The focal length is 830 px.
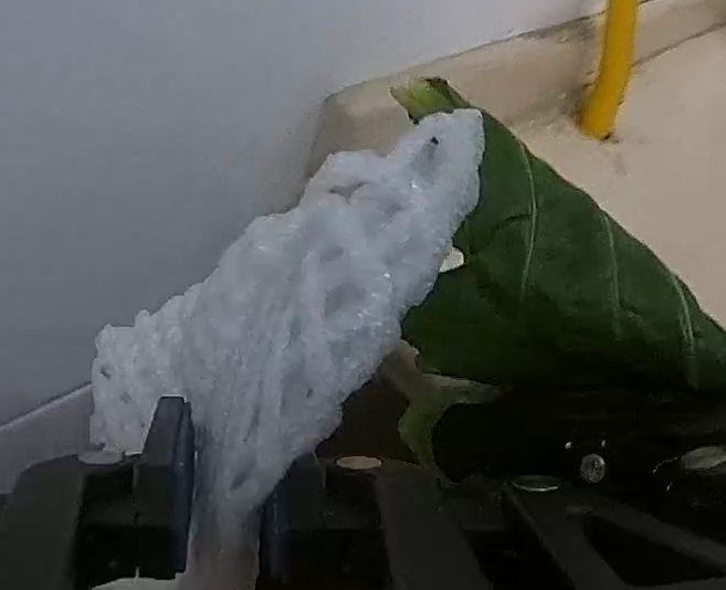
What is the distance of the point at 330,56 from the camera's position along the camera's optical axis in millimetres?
298

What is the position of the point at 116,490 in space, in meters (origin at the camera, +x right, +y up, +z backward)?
(-0.030, -0.025, -0.098)

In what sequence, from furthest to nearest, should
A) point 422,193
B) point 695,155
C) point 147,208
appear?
point 695,155
point 147,208
point 422,193

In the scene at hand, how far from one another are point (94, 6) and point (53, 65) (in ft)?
0.065

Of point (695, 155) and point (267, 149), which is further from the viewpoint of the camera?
point (695, 155)

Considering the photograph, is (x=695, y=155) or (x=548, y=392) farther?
(x=695, y=155)

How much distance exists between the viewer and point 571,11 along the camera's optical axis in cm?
43.3

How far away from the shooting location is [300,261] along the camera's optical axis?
0.119 metres

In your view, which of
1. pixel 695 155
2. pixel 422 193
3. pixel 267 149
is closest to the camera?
pixel 422 193

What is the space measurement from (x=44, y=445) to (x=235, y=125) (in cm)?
16.3

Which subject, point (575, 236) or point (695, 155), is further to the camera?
point (695, 155)

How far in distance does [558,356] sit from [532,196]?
0.026m

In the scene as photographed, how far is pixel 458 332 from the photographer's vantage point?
0.138m

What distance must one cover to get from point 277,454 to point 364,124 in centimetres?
22.0

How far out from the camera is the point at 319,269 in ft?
0.383

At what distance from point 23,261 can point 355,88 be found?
146 mm

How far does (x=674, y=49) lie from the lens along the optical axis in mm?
583

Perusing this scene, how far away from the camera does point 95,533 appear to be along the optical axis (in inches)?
3.58

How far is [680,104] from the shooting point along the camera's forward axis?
514 millimetres

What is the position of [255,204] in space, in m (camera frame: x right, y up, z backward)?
(-0.043, 0.036, -0.329)

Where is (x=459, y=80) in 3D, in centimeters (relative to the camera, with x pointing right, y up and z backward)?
(4.5, 9.5, -36.0)

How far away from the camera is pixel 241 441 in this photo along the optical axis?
0.119 meters
